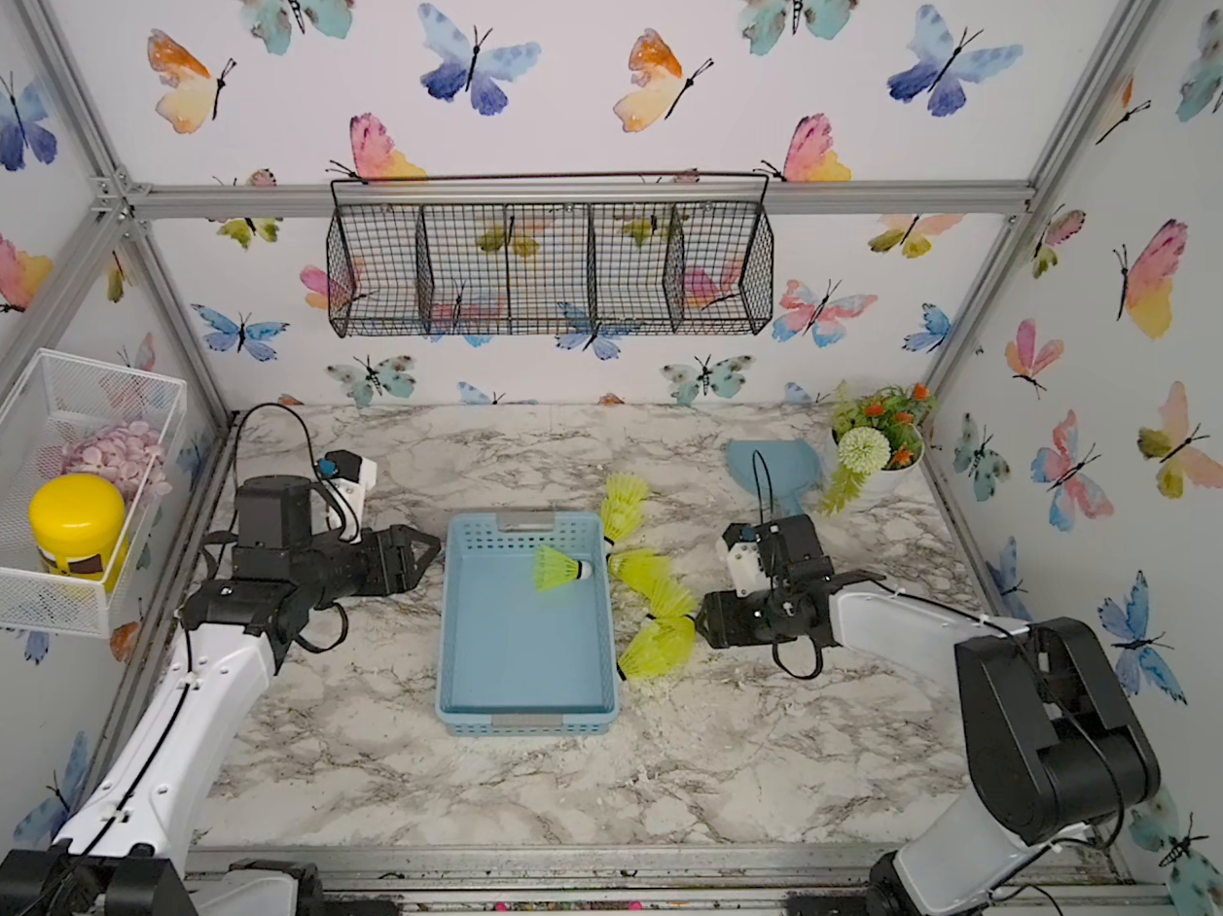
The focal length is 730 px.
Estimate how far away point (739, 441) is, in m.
1.204
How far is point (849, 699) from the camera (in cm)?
92.5
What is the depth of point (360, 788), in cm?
85.5
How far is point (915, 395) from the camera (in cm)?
100.1
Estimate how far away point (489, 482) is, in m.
1.152
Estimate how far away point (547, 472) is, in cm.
116.1
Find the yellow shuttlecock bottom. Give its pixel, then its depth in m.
(552, 566), 0.997 m
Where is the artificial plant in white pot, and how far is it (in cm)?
(879, 437), 98.8 cm
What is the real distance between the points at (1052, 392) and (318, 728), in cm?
103.9
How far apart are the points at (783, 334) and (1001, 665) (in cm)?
75.9
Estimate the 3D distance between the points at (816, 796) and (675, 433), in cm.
59.0
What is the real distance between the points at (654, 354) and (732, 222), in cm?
26.9
